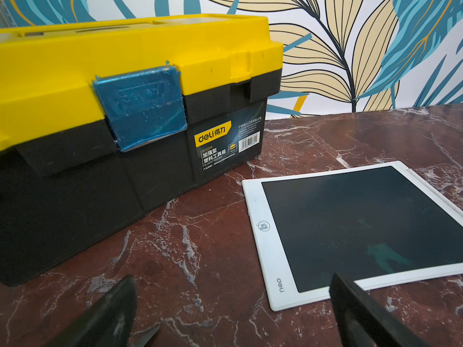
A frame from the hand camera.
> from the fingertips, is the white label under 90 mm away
nope
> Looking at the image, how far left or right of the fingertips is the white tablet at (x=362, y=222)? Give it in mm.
That's 150 mm right.
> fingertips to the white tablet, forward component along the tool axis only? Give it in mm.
Approx. 117 mm.
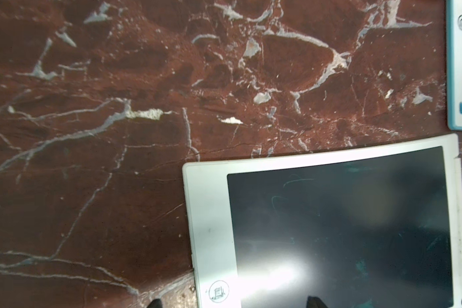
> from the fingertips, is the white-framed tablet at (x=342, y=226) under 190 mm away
yep
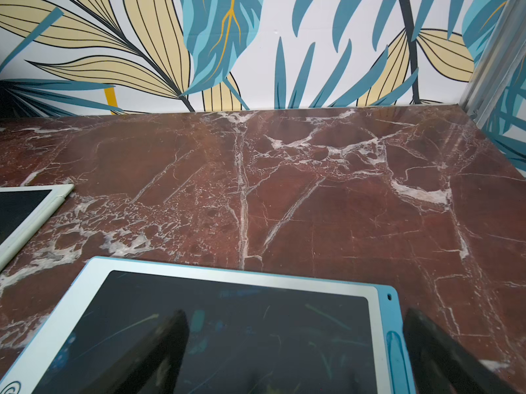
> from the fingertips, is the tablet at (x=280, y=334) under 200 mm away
yep
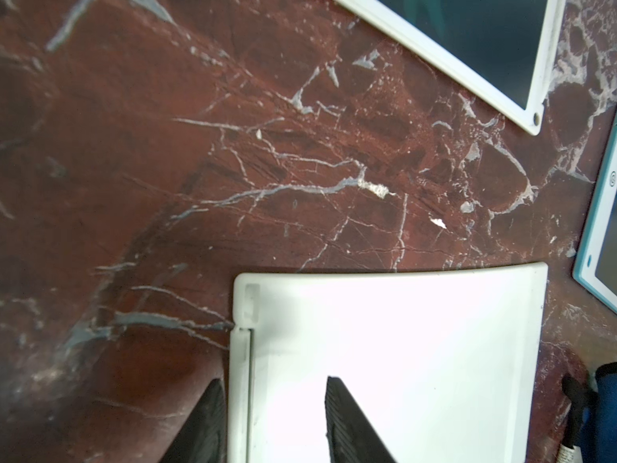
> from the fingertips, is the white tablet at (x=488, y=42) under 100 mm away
nope
